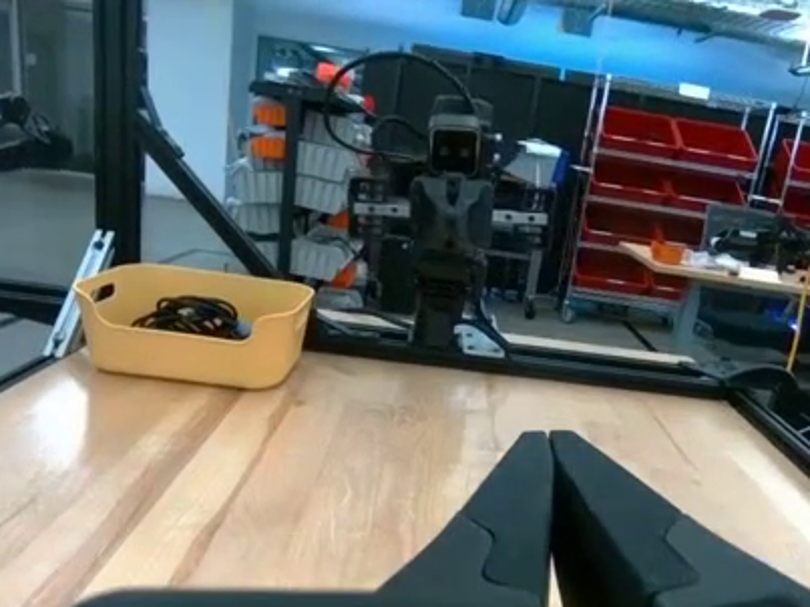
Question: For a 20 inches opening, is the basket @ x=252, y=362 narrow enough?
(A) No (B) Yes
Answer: B

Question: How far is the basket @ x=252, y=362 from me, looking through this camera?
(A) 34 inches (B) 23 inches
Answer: B

